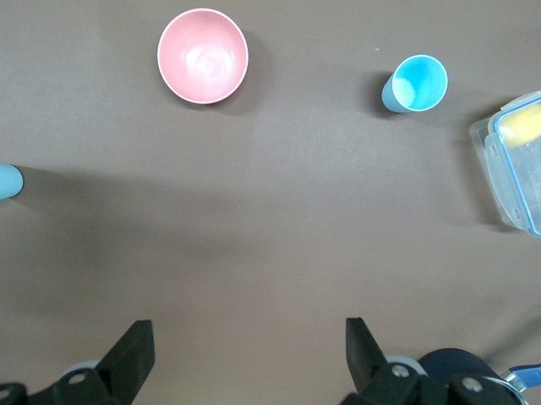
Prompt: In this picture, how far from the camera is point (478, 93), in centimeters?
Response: 52.9

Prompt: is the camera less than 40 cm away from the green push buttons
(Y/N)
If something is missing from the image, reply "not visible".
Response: not visible

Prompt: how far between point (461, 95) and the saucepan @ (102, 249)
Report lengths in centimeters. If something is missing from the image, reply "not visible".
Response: not visible

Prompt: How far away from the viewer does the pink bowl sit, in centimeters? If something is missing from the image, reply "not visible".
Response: 52.1

